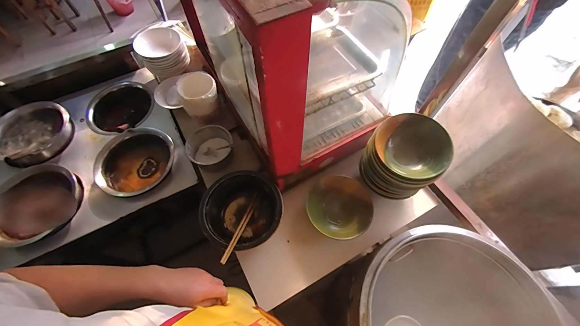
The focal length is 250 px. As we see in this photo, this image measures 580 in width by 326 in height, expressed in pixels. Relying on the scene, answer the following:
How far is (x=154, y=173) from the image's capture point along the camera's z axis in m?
0.95

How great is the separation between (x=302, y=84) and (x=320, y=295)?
120.3 centimetres

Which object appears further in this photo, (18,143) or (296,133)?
(18,143)

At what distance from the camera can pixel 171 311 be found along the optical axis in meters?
0.34

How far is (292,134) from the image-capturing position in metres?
0.57

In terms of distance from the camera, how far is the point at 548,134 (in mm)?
684

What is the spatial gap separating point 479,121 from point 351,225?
23.35 inches

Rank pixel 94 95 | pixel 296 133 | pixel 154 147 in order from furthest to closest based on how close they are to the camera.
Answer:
pixel 94 95
pixel 154 147
pixel 296 133

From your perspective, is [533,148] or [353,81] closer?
[353,81]

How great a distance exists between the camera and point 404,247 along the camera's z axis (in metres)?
0.70

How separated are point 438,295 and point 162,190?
95.1 centimetres

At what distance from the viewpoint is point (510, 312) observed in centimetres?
67.6

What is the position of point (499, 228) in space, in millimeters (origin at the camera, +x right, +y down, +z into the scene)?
(807, 254, 976)

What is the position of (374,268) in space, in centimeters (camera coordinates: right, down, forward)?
(22.4, 27.9, 67.4)

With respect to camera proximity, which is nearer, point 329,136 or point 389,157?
point 389,157

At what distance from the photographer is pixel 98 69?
3.662ft

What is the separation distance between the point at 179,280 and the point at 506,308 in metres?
0.83

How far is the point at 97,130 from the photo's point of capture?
1.03 meters

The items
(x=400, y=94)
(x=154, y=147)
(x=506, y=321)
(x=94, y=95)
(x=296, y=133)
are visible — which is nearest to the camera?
(x=296, y=133)

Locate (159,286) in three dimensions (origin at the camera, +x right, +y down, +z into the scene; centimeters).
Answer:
(-22.4, 21.1, 43.4)

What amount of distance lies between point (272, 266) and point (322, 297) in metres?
0.71

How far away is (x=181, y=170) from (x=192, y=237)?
618 millimetres

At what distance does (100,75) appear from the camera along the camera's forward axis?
113.5 cm
